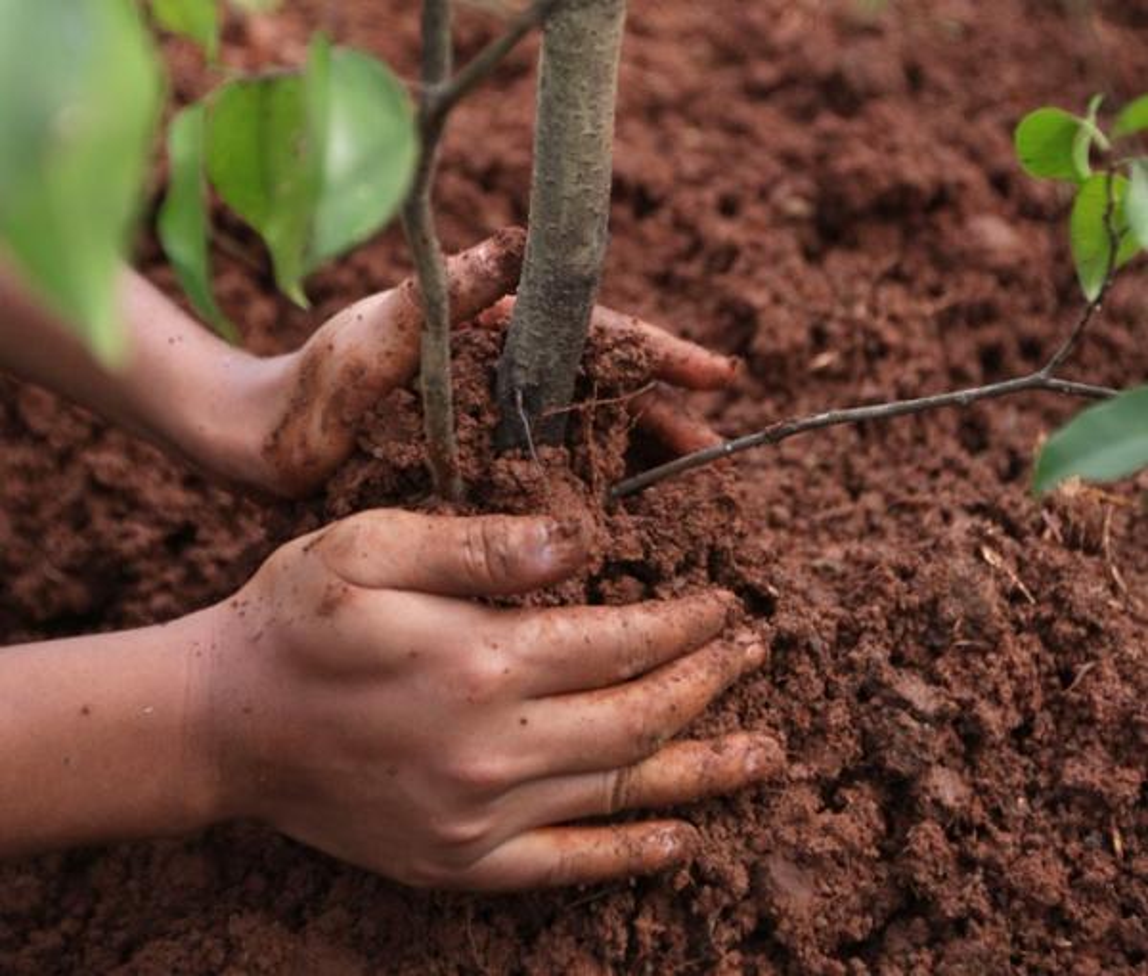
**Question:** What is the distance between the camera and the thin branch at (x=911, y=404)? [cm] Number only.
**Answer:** 64.7

